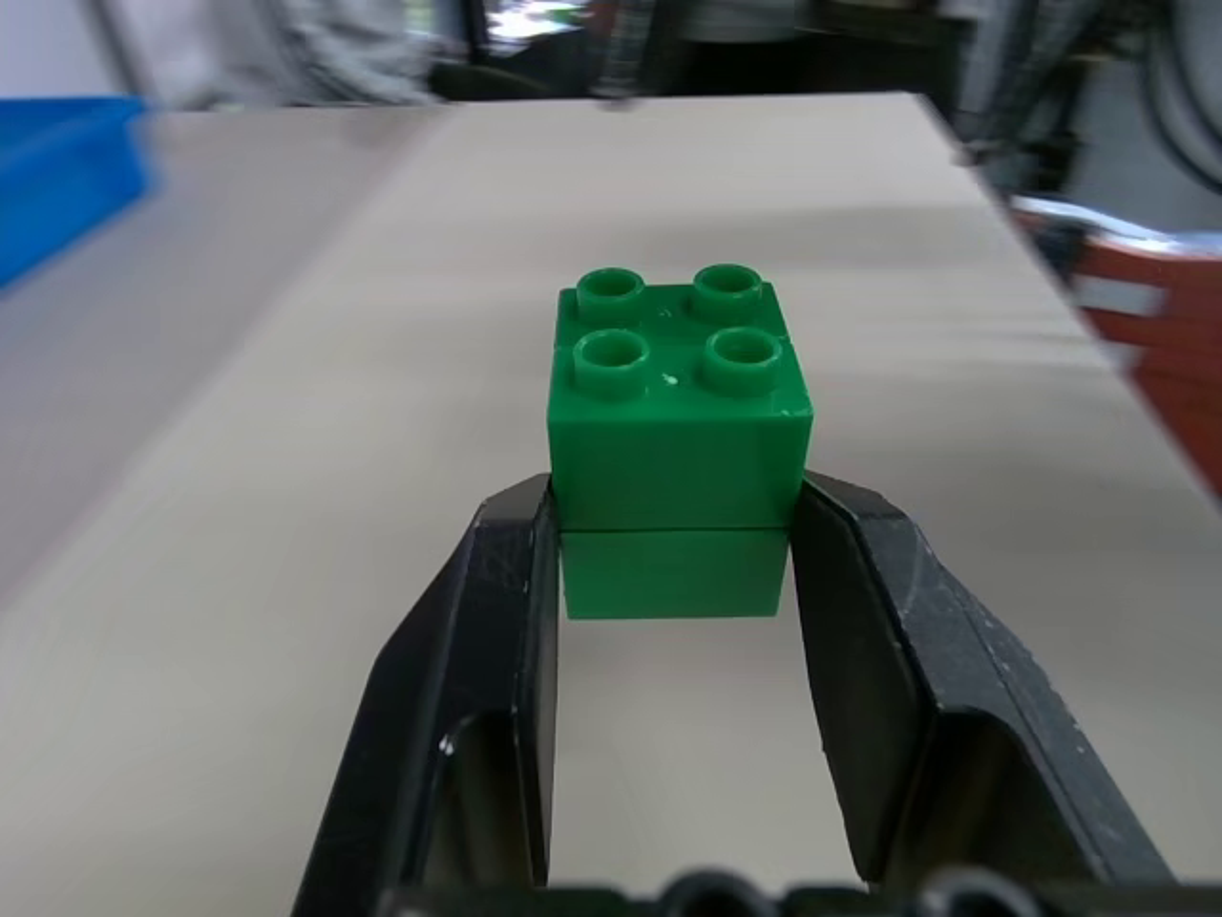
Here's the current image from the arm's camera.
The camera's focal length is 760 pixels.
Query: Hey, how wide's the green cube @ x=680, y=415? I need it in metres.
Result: around 0.031 metres
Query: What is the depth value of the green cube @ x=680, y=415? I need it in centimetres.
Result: around 8.9 centimetres
